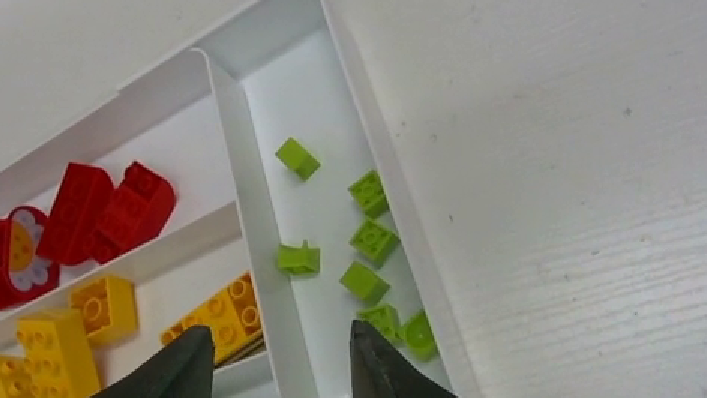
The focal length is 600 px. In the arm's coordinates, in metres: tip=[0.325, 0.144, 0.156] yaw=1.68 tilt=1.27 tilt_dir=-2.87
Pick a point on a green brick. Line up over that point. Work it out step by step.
Green brick: pixel (361, 281)
Spot straight below the gripper: (435, 397)
Offset right in the image ≈ -0.026 m
Offset up in the image ≈ 0.051 m
Image right, in the arm's axes = (cos(yaw), sin(yaw)) = (cos(1.68), sin(1.68)) = (-0.109, 0.994)
Image up, in the arm's axes = (-sin(yaw), cos(yaw)) = (-0.994, -0.109)
Move = offset right × image right + offset up × image up = -0.026 × (-0.109, 0.994) + 0.051 × (-0.994, -0.109) = (-0.048, -0.031) m
Goal = tip + move = (0.325, 0.144) + (-0.048, -0.031) = (0.277, 0.113) m
Distance to move = √((-0.048)² + (-0.031)²) = 0.057 m
Already lined up (within 0.02 m)? 0.057 ≥ 0.02, so no
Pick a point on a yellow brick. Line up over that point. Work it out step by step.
Yellow brick: pixel (104, 301)
Spot straight below the gripper: (435, 397)
Offset right in the image ≈ -0.179 m
Offset up in the image ≈ 0.063 m
Image right, in the arm's axes = (cos(yaw), sin(yaw)) = (cos(1.68), sin(1.68)) = (-0.109, 0.994)
Image up, in the arm's axes = (-sin(yaw), cos(yaw)) = (-0.994, -0.109)
Move = offset right × image right + offset up × image up = -0.179 × (-0.109, 0.994) + 0.063 × (-0.994, -0.109) = (-0.043, -0.185) m
Goal = tip + move = (0.325, 0.144) + (-0.043, -0.185) = (0.282, -0.041) m
Distance to move = √((-0.043)² + (-0.185)²) = 0.190 m
Already lined up (within 0.02 m)? 0.190 ≥ 0.02, so no
